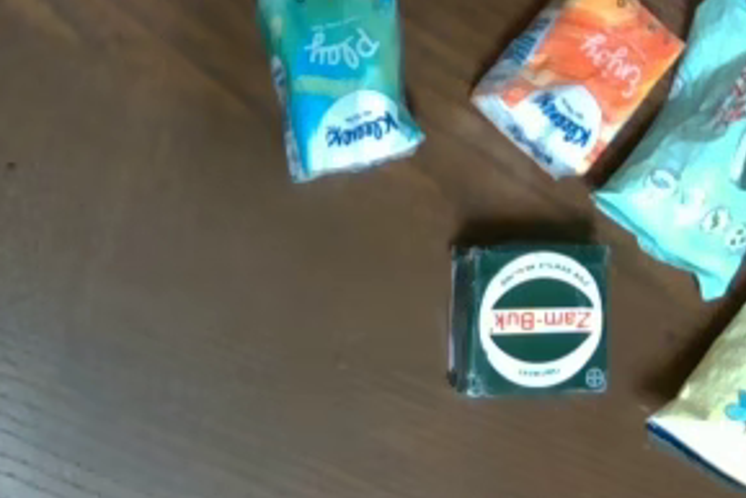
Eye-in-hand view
Does the orange packet at column 564, row 89 have a width larger than 100 mm?
No
Determine the distance from the orange packet at column 564, row 89 to the teal packet at column 690, row 192. Answer in a sentence.
Measured in 3D, the distance from the orange packet at column 564, row 89 to the teal packet at column 690, row 192 is 69 mm.
